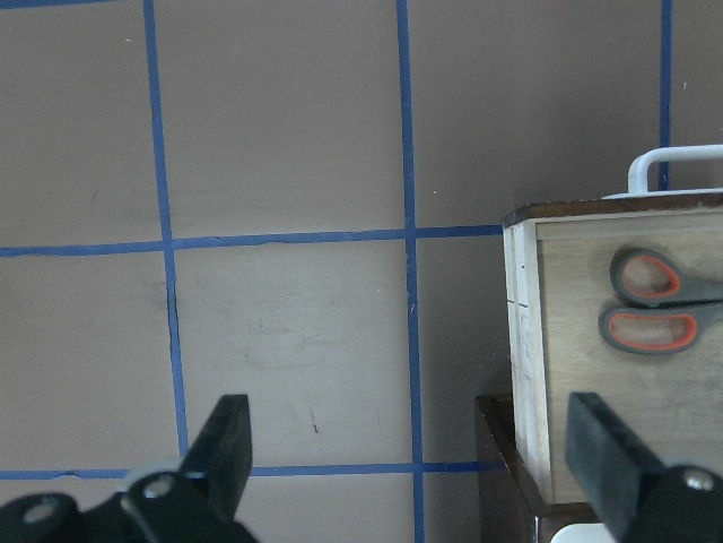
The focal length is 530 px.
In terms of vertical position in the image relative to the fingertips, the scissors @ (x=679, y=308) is further up.
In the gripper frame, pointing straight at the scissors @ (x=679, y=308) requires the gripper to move down.
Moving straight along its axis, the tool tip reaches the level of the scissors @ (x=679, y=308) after 225 mm.
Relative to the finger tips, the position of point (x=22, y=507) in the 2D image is lower.
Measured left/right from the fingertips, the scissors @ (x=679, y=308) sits 207 mm right.
